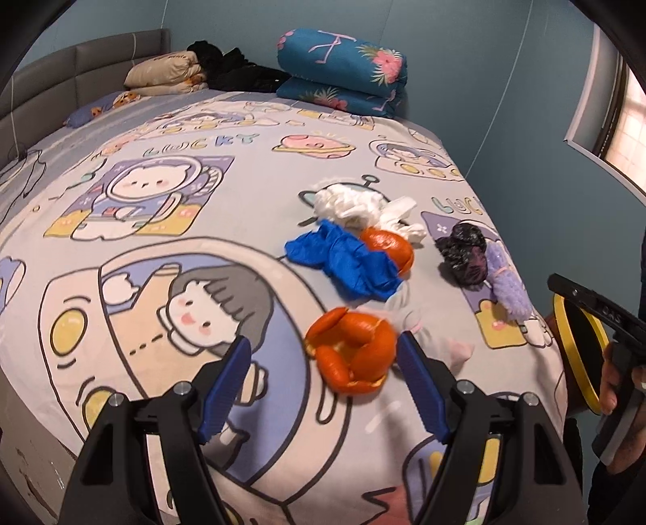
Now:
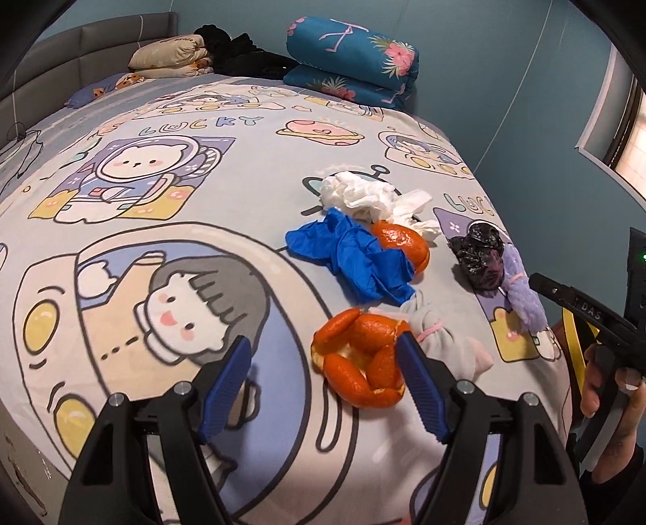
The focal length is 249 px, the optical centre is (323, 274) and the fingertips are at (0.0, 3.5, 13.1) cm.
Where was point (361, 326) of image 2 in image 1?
[347, 323]
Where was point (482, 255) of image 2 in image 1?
[464, 252]
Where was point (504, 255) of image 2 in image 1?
[487, 251]
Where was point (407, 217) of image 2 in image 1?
[393, 223]
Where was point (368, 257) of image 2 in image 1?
[356, 260]
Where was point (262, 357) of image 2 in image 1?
[268, 347]
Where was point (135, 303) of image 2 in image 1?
[157, 307]
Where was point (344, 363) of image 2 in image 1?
[333, 354]
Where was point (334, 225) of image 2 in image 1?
[326, 235]
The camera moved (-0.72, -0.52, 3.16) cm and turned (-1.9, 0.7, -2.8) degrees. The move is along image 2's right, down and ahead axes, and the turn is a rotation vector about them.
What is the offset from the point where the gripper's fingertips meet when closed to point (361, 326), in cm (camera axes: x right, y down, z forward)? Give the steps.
Same point in image 1: (347, 323)
Lens distortion: small
Corrected for the turn = (347, 323) rotated by (1.9, -0.7, 2.8) degrees = (342, 315)
Disparity in x = 342 − 361 = -19 px
Pixels from centre = 342 − 323 = 19 px
Depth = (focal length × move right − pixels from centre × move ahead) ÷ disparity = (249 × (-0.72) − 19 × 3.16) ÷ (-19) = (-179.28 − 60.04) ÷ (-19) = -239.32 ÷ (-19) = 12.6 cm
Right of the camera = (x − centre x) × depth ÷ focal length = (361 − 323) × 12.6 ÷ 249 = 1.9 cm
Down from the camera = (y − centre y) × depth ÷ focal length = (326 − 274) × 12.6 ÷ 249 = 2.6 cm
From the fingertips = (right, down, depth) − fingertips = (1.9, 2.6, 12.6) − (0.0, 3.5, 13.1) = (1.9, -0.9, -0.5) cm
Would closing now pinch that exact spot? maybe
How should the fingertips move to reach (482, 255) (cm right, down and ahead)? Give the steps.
Same point in image 1: (464, 252)
Lens distortion: too large to triangulate
Estimated depth ≈ 22.2 cm
Right of the camera ≈ 16.8 cm
Down from the camera ≈ -2.0 cm
From the fingertips = (right, down, depth) − fingertips = (16.8, -2.0, 22.2) − (0.0, 3.5, 13.1) = (16.8, -5.5, 9.1) cm
Would closing now pinch that exact spot? no
